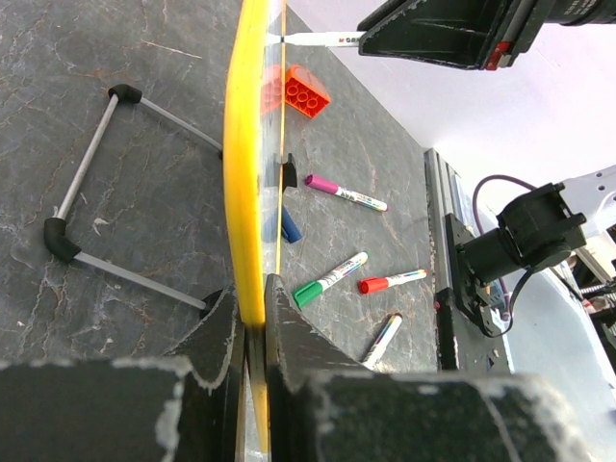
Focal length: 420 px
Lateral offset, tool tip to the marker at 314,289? 0.043 metres to the right
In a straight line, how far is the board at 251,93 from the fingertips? 0.087 metres
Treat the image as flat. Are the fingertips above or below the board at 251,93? below
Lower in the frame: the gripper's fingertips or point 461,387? point 461,387
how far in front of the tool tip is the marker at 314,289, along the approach 0.095 metres
